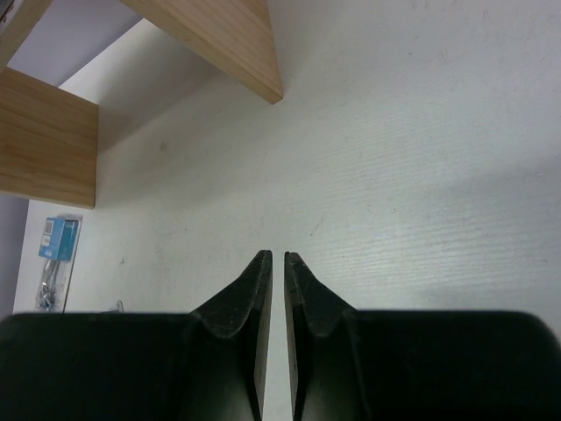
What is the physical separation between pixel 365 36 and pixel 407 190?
15.1 centimetres

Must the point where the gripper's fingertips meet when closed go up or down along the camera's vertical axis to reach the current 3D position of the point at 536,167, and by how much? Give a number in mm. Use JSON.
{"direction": "up", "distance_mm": 46}

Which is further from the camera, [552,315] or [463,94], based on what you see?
[463,94]

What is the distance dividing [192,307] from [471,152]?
0.31 metres

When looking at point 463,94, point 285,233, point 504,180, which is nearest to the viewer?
point 504,180

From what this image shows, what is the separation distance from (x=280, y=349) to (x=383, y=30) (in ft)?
0.97

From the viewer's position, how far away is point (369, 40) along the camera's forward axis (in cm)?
30.9

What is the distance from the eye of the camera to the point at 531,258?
21.1 cm

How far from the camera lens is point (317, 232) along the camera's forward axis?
1.001 ft

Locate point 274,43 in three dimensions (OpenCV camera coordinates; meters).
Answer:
(-0.004, -0.183, 0.379)

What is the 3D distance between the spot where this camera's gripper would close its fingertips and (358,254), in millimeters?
147

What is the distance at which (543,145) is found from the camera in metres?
0.22

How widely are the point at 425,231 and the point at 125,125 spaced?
484mm

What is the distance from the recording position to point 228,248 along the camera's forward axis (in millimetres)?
366

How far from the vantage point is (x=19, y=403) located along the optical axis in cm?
2.9

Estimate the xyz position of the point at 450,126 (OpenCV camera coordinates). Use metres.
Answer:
(0.127, -0.061, 0.254)

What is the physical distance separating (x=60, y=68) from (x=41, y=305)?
18.82 inches

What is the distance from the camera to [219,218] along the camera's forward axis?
0.38 meters

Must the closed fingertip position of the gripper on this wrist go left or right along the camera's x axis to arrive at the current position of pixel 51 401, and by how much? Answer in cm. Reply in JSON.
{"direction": "left", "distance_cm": 1.6}

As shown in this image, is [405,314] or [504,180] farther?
[504,180]

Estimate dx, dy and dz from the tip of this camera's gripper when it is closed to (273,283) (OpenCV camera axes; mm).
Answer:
(-2, 51, 174)

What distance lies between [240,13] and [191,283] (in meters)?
0.29

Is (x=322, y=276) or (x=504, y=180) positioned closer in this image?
(x=504, y=180)

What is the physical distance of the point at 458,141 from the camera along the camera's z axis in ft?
0.82

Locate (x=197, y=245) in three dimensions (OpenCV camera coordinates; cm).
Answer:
(-9.3, 4.1, 39.6)

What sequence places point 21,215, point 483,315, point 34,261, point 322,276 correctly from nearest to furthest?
point 483,315 → point 322,276 → point 34,261 → point 21,215

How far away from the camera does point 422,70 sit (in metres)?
0.28
